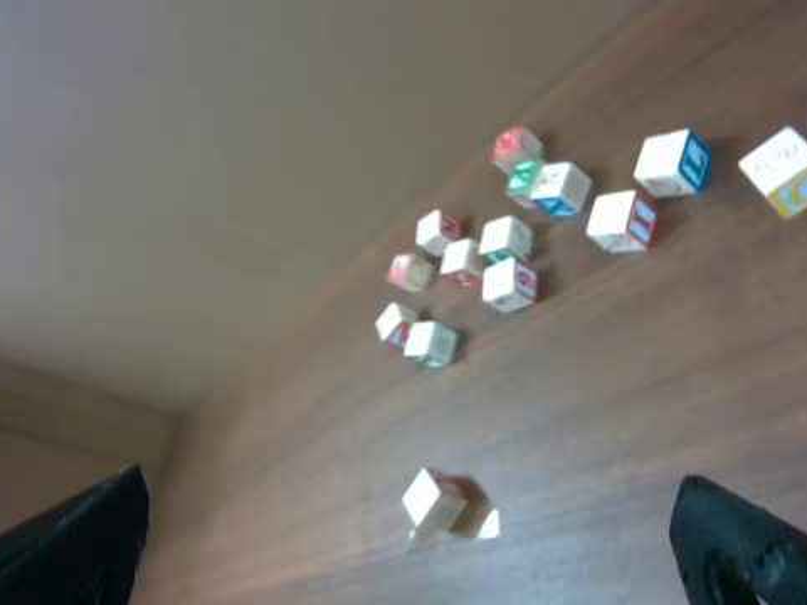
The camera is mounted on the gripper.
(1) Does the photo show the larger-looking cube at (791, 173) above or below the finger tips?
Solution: above
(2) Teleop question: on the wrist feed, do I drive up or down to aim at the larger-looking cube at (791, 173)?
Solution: up
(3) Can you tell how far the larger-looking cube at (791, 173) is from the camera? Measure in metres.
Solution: 0.28 m
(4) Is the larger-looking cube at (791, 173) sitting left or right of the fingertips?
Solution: right
